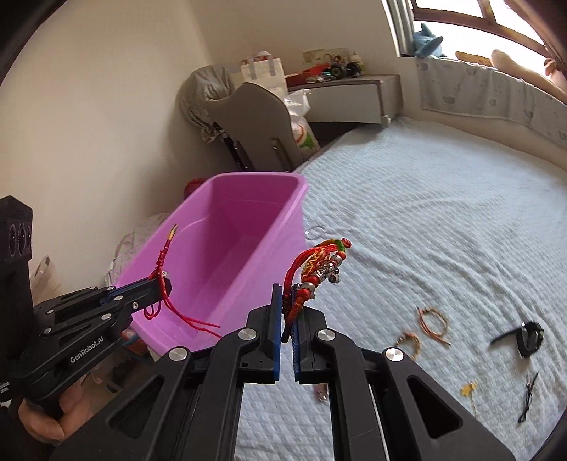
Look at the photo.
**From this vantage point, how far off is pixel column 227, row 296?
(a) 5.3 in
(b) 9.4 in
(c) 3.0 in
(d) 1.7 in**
(b) 9.4 in

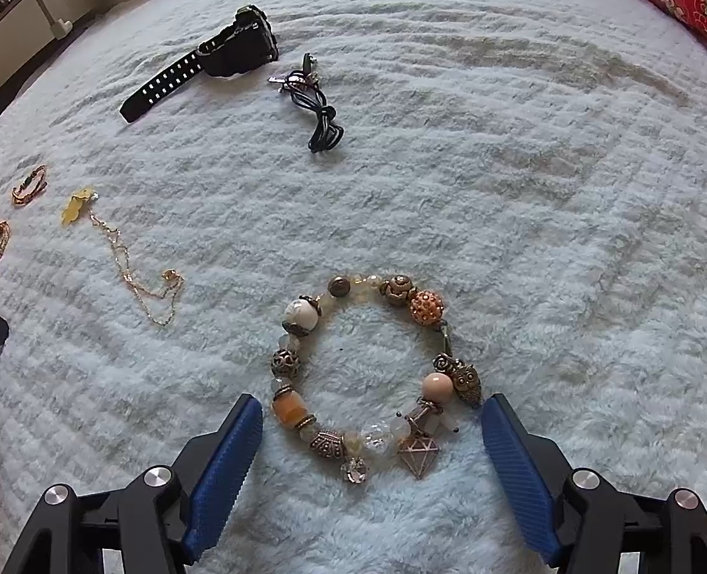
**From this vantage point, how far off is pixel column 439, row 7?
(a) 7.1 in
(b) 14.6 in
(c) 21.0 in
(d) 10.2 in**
(d) 10.2 in

